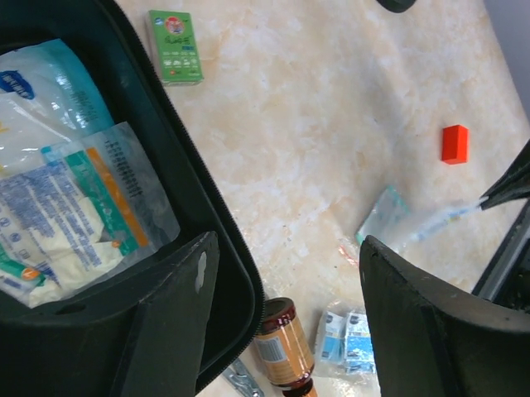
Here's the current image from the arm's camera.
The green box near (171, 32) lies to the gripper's left.
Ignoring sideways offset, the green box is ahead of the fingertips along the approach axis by twenty-one centimetres.
